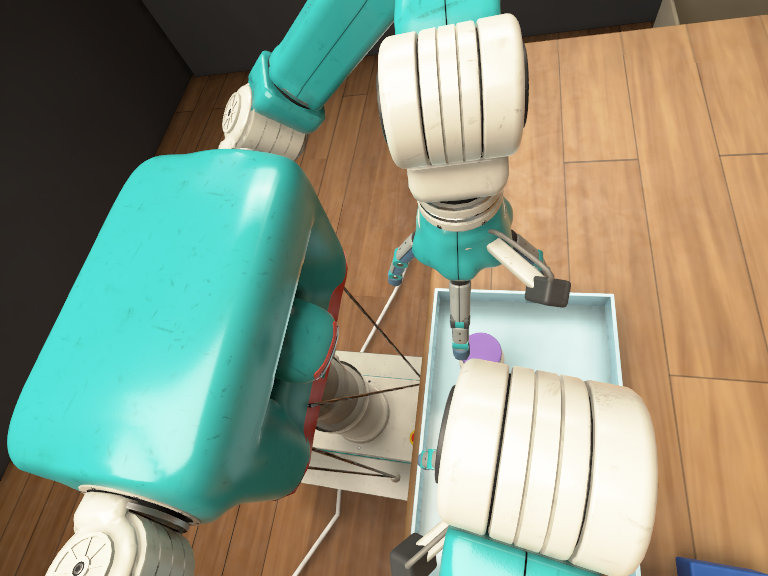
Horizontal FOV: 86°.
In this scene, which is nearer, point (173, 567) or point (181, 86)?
point (173, 567)

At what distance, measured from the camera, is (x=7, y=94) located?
1.69m

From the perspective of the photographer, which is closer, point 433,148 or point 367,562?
point 433,148

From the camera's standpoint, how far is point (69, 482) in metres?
0.40

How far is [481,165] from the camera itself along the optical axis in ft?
0.78

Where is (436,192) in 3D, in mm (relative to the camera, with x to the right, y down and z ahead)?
(32, -58, 249)

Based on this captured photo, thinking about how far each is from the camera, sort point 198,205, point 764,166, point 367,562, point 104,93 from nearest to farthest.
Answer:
point 198,205
point 764,166
point 367,562
point 104,93

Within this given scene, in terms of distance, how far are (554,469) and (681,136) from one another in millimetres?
964

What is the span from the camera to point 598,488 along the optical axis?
129mm

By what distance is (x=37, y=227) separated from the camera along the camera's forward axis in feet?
5.95

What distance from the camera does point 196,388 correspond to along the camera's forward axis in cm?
38.6

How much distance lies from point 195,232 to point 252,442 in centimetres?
23.9

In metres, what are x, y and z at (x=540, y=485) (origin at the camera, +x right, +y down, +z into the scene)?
(0.051, 0.064, 0.133)

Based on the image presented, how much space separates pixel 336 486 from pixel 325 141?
1.64 metres

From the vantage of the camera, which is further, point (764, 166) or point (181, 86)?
point (181, 86)

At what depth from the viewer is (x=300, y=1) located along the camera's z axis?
213.7 centimetres

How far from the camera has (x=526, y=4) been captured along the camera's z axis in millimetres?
1998

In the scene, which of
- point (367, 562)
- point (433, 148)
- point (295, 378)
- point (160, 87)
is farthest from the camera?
point (160, 87)

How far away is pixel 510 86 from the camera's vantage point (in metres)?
0.18

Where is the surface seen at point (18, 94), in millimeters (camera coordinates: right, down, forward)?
(-1536, -813, 1725)

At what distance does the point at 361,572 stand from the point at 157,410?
1195 millimetres

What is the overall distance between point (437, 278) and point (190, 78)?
2668mm

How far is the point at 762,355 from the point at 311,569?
1.33m
